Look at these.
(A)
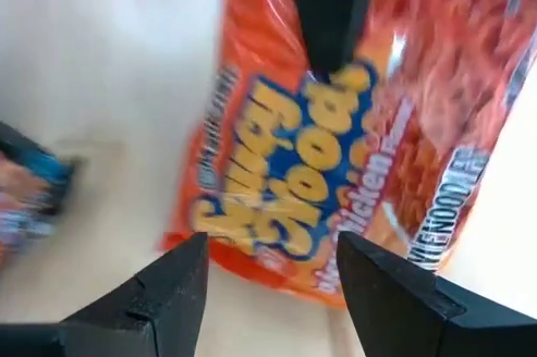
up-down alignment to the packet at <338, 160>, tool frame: 0.9 in up
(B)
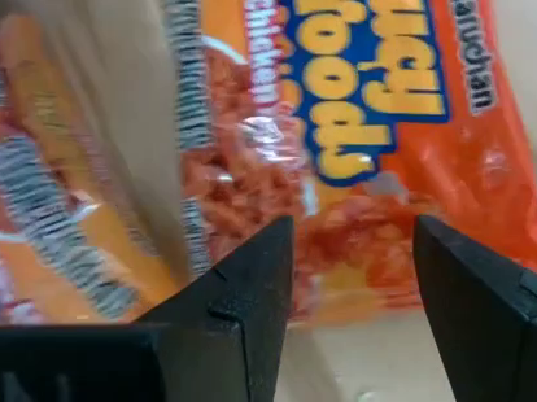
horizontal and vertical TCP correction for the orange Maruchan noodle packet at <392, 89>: 0.4 in to the right, then 1.3 in up
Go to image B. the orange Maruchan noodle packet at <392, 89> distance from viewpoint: 4.8 in
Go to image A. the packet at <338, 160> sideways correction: 0.8 in to the right
